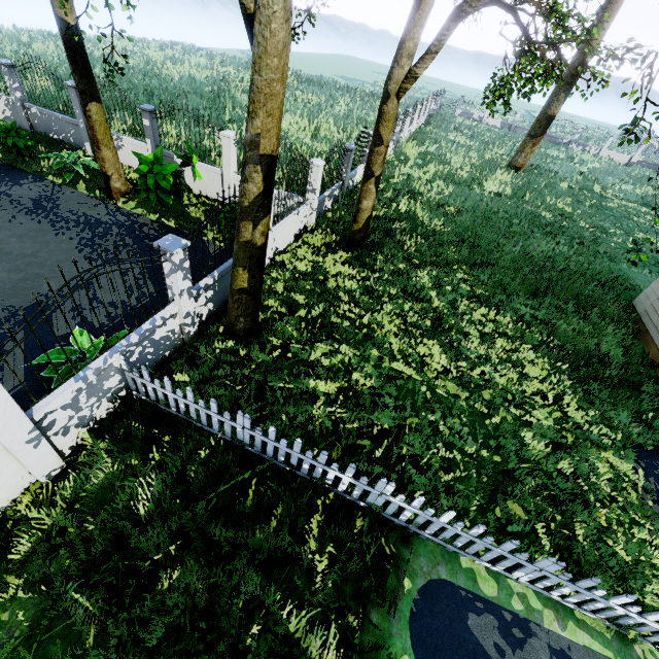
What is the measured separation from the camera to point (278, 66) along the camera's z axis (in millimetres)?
4570

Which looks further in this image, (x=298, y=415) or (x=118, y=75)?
(x=118, y=75)

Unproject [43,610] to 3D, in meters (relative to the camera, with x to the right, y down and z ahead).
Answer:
(-3.57, 3.51, 4.12)

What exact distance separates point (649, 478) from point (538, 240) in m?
10.8

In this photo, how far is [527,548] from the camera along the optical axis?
217 inches

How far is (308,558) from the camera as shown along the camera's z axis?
4844 millimetres

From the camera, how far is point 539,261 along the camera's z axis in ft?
42.6

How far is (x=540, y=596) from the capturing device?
5059mm

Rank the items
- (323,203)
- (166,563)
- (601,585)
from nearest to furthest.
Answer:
(166,563) → (601,585) → (323,203)

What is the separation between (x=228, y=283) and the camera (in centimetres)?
823

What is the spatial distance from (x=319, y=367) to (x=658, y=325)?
1084 centimetres

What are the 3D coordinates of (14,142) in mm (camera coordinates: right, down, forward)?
(-10949, -6505, 11469)

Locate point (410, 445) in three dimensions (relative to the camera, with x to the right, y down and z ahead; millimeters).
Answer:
(1621, 2324, 6609)

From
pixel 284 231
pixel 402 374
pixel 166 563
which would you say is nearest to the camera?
pixel 166 563

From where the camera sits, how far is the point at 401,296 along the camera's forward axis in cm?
976

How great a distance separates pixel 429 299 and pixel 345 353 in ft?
12.2

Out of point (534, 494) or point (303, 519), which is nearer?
point (303, 519)

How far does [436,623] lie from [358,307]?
6481 mm

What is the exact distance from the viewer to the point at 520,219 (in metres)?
16.8

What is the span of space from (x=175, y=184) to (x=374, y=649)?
12327 millimetres

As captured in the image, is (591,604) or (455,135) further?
(455,135)

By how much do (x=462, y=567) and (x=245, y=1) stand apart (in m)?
8.81

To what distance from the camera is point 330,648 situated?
4.30 meters
